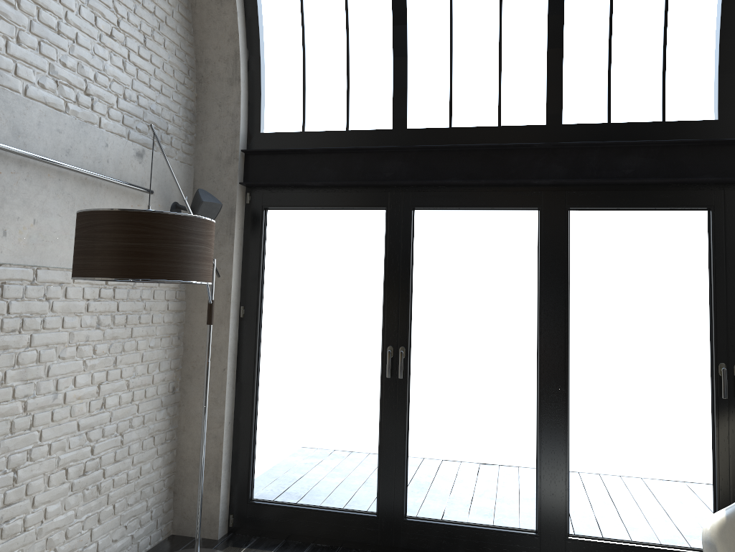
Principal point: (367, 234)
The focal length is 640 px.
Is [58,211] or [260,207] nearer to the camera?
[58,211]

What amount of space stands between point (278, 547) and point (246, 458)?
1.98 feet

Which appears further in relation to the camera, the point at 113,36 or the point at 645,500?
the point at 645,500

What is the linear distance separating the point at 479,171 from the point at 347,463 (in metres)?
3.53

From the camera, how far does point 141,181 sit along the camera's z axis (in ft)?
12.8

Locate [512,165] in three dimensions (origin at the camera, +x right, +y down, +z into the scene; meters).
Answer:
(0.94, -0.45, 4.12)

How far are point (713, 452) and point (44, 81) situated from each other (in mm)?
4190

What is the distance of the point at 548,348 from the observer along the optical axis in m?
3.99

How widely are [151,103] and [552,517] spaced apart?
3565 millimetres

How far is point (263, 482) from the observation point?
18.2ft

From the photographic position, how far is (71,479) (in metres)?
3.30

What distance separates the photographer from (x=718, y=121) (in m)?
3.89

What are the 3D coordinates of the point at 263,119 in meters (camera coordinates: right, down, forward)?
(-0.76, -0.84, 4.63)

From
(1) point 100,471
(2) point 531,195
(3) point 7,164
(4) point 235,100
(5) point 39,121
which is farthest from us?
(4) point 235,100

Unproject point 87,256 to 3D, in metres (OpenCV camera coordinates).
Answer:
(-1.07, 0.08, 2.44)

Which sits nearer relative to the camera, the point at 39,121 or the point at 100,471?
the point at 39,121

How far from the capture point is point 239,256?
4.49 meters

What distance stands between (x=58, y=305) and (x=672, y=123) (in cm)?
368

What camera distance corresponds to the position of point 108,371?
360cm

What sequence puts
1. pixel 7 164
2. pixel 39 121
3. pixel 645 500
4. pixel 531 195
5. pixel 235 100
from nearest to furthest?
pixel 7 164, pixel 39 121, pixel 531 195, pixel 235 100, pixel 645 500

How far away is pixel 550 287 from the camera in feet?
13.2

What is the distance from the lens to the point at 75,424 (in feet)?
10.9

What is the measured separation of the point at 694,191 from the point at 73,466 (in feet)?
12.7
